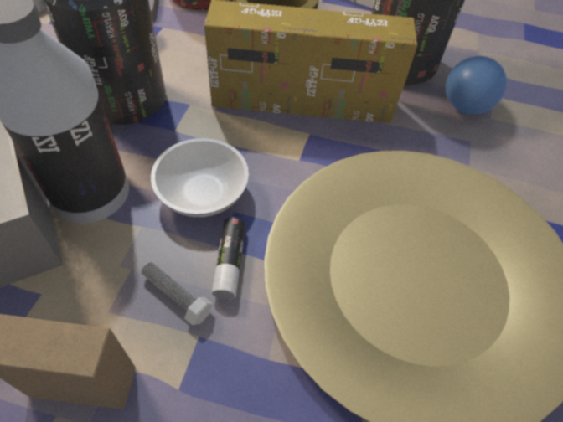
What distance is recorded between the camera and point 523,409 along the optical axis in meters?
0.32

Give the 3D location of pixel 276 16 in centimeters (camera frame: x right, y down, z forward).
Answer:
(-0.4, -17.1, 41.9)

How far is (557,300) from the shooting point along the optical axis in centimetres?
36.6

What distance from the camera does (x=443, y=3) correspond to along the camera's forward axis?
17.10 inches

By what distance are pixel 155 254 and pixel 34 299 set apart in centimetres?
9.4

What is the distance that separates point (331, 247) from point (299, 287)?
0.05 meters

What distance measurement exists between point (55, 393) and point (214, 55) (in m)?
0.30

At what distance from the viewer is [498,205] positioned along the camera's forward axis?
0.41 m

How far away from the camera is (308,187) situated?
0.41 meters

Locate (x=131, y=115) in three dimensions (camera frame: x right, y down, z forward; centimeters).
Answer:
(-14.3, -9.0, 45.0)

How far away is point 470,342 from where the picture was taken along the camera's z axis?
0.35 metres

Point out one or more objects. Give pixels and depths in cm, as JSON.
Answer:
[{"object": "bolt", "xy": [178, 294], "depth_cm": 35.0}, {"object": "bottle", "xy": [53, 114], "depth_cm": 30.1}, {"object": "box", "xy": [59, 361], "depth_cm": 25.9}, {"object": "battery", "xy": [229, 259], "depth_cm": 36.5}]

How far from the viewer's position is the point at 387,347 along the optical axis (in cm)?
34.6

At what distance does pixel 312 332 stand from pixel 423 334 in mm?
83

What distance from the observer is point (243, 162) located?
40.9 cm
